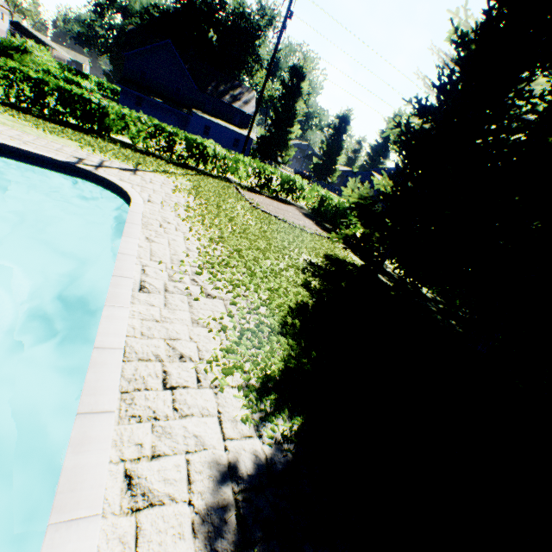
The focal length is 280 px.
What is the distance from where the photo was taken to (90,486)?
2088 millimetres

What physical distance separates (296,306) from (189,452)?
371 centimetres

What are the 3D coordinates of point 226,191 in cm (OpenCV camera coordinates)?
(-261, -447, 1452)

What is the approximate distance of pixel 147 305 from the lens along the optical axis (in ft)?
13.8

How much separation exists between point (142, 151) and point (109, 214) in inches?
334

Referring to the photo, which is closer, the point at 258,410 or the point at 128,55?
the point at 258,410

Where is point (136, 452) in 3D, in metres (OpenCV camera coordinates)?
(-1.23, 1.56, 2.44)

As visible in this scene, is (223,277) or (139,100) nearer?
(223,277)

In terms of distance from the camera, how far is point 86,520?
192 centimetres

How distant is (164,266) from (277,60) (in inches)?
3627

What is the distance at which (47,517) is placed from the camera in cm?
368

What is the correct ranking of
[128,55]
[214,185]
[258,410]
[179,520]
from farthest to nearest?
[128,55] > [214,185] > [258,410] > [179,520]

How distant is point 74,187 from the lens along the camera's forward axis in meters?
9.11

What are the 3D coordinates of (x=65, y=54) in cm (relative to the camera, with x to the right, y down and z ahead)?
(-5921, -6212, 7750)

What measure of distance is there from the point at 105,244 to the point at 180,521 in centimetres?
964

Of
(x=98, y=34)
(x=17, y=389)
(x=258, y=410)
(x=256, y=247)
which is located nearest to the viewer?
(x=258, y=410)

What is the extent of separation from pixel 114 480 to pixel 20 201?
10424mm

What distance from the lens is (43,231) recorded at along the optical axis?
31.2 feet

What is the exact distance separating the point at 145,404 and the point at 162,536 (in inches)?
44.9

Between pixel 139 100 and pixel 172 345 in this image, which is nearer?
pixel 172 345

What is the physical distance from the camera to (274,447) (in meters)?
2.98

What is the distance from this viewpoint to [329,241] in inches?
528

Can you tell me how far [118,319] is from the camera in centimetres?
368
